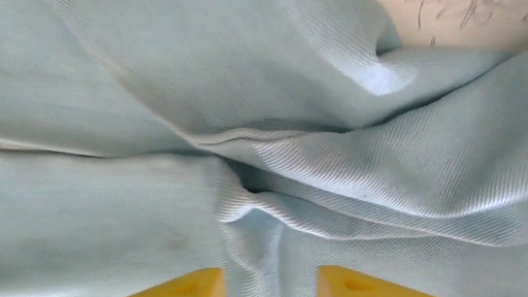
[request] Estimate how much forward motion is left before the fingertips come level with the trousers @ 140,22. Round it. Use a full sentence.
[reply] Moving straight along its axis, the tool tip reaches the level of the trousers @ 140,22 after 11 cm.
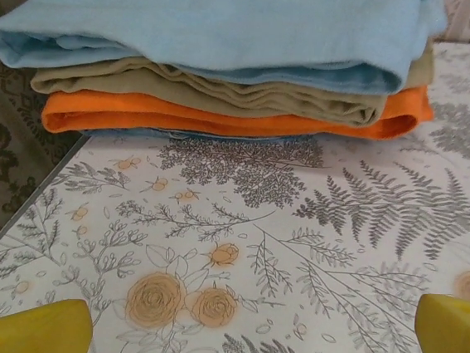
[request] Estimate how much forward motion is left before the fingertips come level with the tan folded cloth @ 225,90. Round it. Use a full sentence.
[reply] Moving straight along its axis, the tool tip reaches the level of the tan folded cloth @ 225,90 after 20 cm.
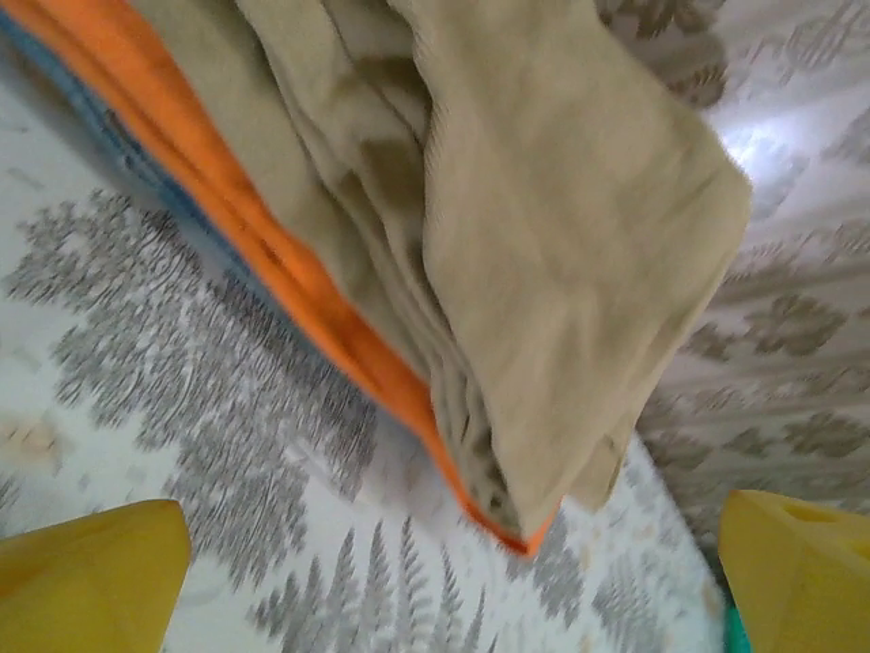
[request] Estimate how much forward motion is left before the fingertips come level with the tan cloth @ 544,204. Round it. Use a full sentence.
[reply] Moving straight along its axis, the tool tip reaches the level of the tan cloth @ 544,204 after 16 cm.
